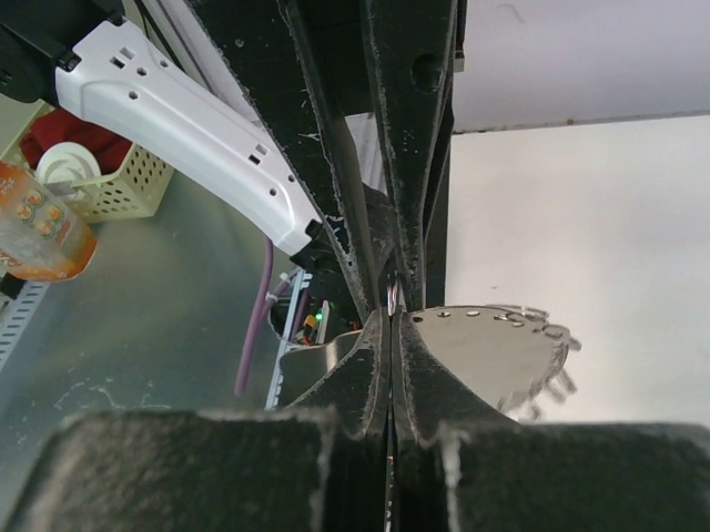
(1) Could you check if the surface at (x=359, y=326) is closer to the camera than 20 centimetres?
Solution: No
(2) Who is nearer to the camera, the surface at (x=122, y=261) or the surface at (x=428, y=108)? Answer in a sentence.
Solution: The surface at (x=122, y=261) and the surface at (x=428, y=108) differ in depth, and the closer of them is the surface at (x=428, y=108).
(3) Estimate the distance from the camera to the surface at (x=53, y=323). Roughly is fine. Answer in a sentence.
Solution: Measured from the camera, the surface at (x=53, y=323) is 60 centimetres away.
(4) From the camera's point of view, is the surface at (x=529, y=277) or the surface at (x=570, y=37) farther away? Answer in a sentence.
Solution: When the surface at (x=570, y=37) and the surface at (x=529, y=277) are compared by camera distance, the farther is the surface at (x=570, y=37).
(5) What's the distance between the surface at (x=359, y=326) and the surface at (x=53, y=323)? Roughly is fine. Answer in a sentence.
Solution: distance from the surface at (x=359, y=326) to the surface at (x=53, y=323) is roughly 38 centimetres
